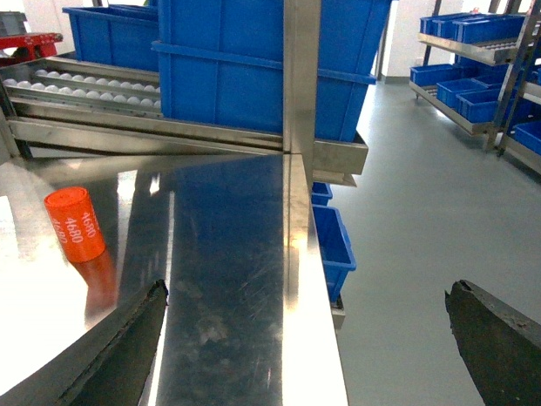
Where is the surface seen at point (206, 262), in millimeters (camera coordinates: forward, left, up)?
(431, 80, -75)

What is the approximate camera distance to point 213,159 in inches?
28.51

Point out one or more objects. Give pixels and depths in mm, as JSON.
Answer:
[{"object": "capacitor", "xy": [76, 224], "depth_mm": 405}]

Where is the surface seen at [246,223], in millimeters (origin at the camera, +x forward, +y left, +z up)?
(513, 36, -31)

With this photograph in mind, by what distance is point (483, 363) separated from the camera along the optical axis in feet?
0.271

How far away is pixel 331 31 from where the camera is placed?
0.700 meters

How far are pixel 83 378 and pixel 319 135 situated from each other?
0.781 meters

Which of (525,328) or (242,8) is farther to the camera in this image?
(242,8)

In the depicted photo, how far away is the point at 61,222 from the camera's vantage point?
1.307 feet

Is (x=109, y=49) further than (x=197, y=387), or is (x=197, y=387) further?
(x=109, y=49)

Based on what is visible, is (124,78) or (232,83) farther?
(124,78)

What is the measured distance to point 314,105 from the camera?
0.686 meters

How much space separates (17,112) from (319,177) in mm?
681

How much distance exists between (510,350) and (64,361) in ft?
0.308

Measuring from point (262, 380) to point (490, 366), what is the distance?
0.808 feet

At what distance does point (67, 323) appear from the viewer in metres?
0.349

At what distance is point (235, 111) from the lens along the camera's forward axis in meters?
0.795

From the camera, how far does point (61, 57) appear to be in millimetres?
1170
